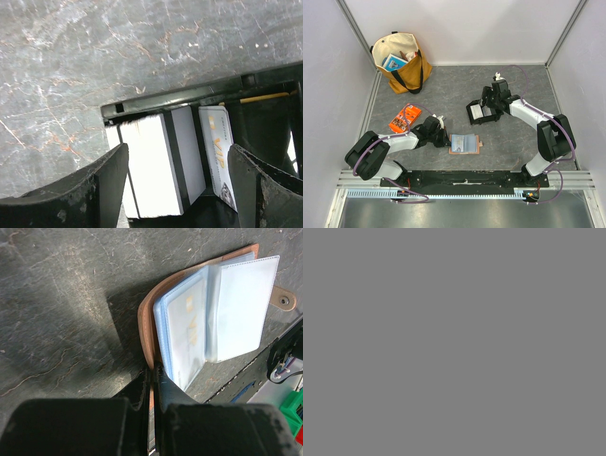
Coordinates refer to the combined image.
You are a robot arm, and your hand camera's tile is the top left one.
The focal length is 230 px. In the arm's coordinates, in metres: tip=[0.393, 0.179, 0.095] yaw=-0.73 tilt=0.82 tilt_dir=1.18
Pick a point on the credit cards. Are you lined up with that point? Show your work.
Credit cards: pixel (148, 168)
Where the gripper would land, going straight down: (202, 132)
Offset right in the picture ≈ -0.035 m
Offset up in the picture ≈ -0.024 m
Picture right, in the arm's axes = (cos(yaw), sin(yaw)) = (cos(-0.73), sin(-0.73)) = (0.745, -0.667)
Picture up, in the arm's axes = (-sin(yaw), cos(yaw)) = (0.667, 0.745)
Move = offset right × picture right + offset up × picture up = -0.035 × (0.745, -0.667) + (-0.024) × (0.667, 0.745) = (-0.042, 0.005) m
New position = tip + move = (0.393, 0.179) + (-0.042, 0.005) = (0.351, 0.184) m
Length of the move = √((-0.042)² + 0.005²) = 0.042 m
Lined up (within 0.02 m)? 0.042 ≥ 0.02, so no
